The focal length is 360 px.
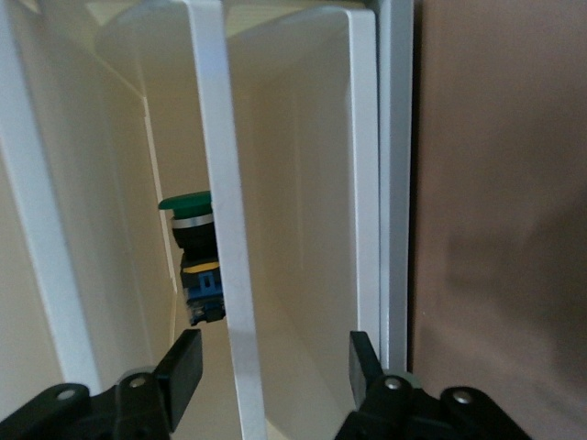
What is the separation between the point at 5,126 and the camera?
11.4 cm

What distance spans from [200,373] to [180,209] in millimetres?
91

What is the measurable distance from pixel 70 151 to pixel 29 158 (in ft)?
0.09

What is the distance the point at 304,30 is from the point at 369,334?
0.516 feet

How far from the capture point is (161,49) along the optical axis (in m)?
0.20

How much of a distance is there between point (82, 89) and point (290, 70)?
130 mm

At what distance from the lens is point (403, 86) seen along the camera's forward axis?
0.522 feet

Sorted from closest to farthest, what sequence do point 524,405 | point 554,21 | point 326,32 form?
point 554,21, point 524,405, point 326,32

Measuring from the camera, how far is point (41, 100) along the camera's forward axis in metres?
0.12

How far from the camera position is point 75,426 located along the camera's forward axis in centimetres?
10.1

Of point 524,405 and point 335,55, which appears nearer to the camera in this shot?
point 524,405

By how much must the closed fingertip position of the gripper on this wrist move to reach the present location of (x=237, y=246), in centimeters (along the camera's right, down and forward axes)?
(-1.4, -5.3, -2.0)

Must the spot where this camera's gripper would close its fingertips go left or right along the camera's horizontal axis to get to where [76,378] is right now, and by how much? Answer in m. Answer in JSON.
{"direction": "left", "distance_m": 0.076}

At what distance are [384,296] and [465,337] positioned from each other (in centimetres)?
4.4

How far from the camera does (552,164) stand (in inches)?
4.14

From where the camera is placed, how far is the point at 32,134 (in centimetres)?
11.7

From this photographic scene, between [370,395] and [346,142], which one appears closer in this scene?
[370,395]

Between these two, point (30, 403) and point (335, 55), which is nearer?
point (30, 403)

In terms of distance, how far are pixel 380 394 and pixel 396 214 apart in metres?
0.09

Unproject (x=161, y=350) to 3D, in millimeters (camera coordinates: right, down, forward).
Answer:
(-108, 102, 284)

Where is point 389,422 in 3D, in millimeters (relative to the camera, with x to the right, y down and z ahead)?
(24, 51, 90)

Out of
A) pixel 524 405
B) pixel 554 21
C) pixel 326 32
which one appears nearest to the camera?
pixel 554 21

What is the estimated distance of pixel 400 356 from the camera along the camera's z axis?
190mm

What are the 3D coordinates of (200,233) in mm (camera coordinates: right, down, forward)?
(-56, 5, 206)

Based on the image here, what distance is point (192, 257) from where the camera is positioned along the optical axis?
0.21 m

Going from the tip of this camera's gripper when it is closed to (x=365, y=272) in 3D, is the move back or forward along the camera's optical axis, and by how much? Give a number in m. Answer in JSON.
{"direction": "forward", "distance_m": 0.019}

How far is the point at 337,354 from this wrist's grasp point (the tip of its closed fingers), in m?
0.09
